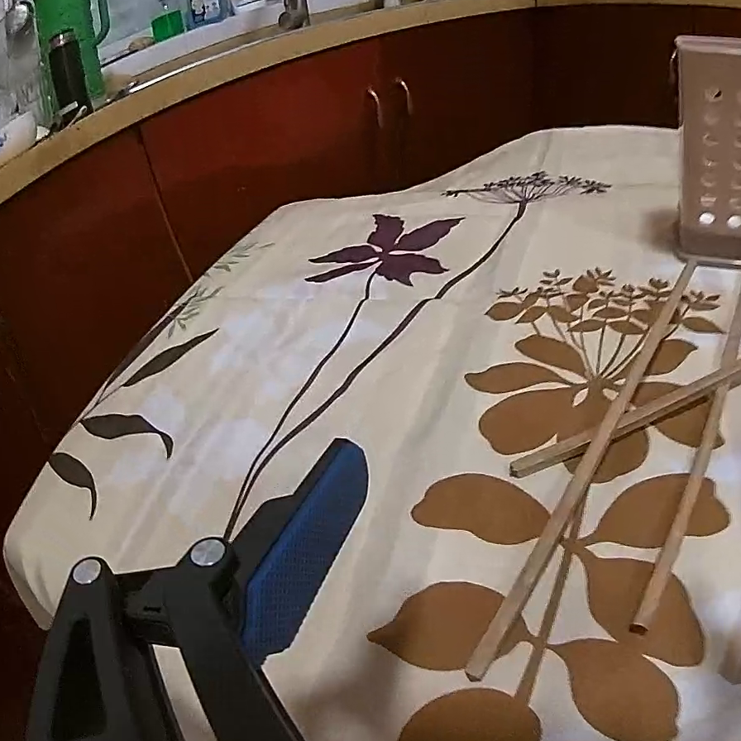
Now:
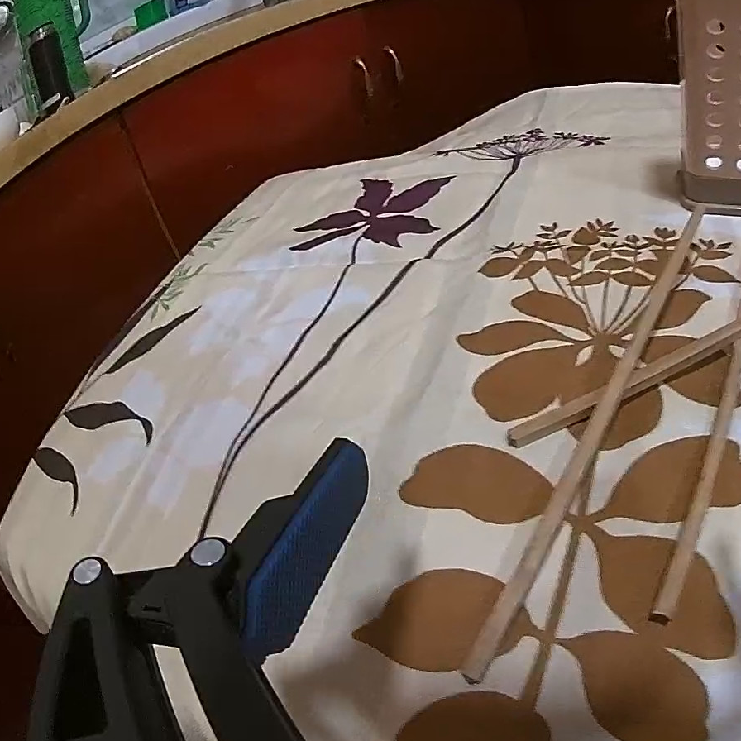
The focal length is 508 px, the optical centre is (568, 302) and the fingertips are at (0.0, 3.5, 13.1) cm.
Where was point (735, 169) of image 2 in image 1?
[727, 225]
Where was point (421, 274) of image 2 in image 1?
[432, 313]
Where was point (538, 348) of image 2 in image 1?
[539, 389]
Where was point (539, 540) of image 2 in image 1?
[536, 558]
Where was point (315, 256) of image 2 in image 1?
[331, 289]
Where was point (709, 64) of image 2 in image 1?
[706, 129]
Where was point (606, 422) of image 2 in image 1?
[598, 458]
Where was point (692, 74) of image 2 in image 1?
[689, 137]
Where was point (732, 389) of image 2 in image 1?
[711, 432]
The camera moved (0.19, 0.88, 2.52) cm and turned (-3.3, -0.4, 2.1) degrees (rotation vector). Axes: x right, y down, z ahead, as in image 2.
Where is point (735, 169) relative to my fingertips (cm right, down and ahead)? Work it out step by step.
Same point in image 1: (727, 225)
Lens distortion: too large to triangulate
Depth ≈ 29.1 cm
Right of the camera ≈ 10.2 cm
Down from the camera ≈ -8.1 cm
From the fingertips = (right, down, depth) − fingertips = (10.2, -8.1, 29.1) − (0.0, 3.5, 13.1) = (10.2, -11.6, 16.0) cm
If I closed now, would that point be between the fingertips? no
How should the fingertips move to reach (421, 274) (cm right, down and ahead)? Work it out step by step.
Same point in image 1: (432, 313)
Lens distortion: small
Without the rotation = (432, 313) rotated by (3.3, 0.4, -2.1) degrees = (436, 289)
Disparity in x = 436 − 421 = 15 px
Pixels from centre = 436 − 568 = -132 px
Depth = (focal length × move right − pixels from centre × move ahead) ÷ disparity = (508 × 0.19 − (-132) × 2.52) ÷ 15 = (96.52 − (-332.64)) ÷ 15 = 429.16 ÷ 15 = 28.6 cm
Right of the camera ≈ -8.6 cm
Down from the camera ≈ -1.6 cm
From the fingertips = (right, down, depth) − fingertips = (-8.6, -1.6, 28.6) − (0.0, 3.5, 13.1) = (-8.6, -5.1, 15.5) cm
If I closed now, would that point be between the fingertips? no
